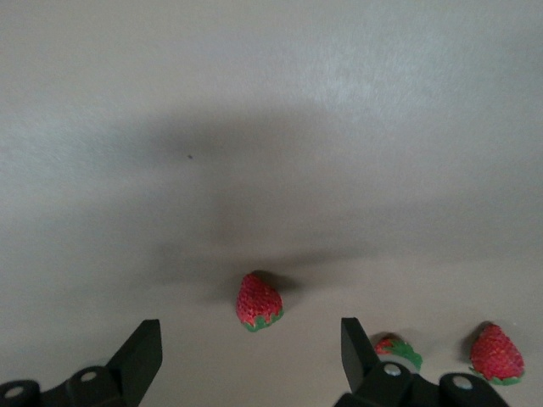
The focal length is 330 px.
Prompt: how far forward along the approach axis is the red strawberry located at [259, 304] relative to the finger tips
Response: 0.050 m.

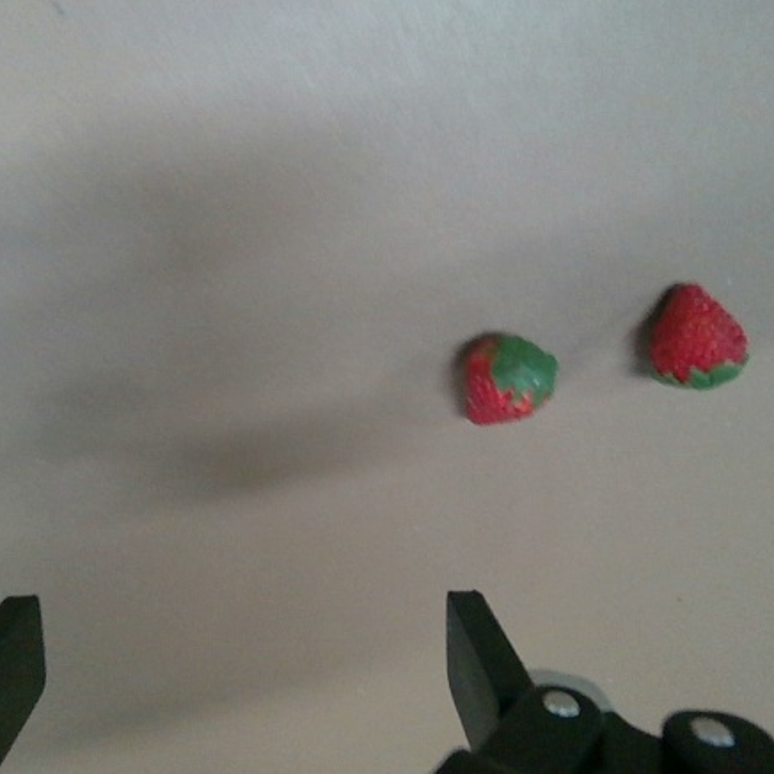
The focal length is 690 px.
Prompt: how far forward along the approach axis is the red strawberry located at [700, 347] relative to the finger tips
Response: 0.079 m.

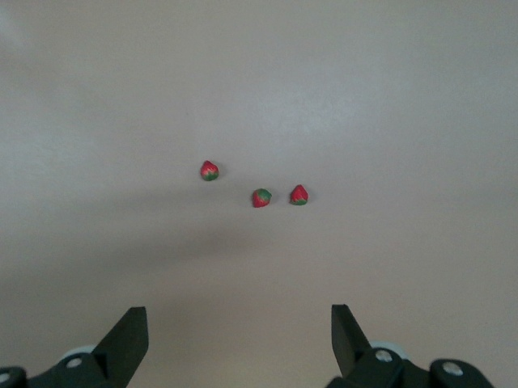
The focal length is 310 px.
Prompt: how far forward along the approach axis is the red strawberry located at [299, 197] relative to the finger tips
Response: 0.400 m.

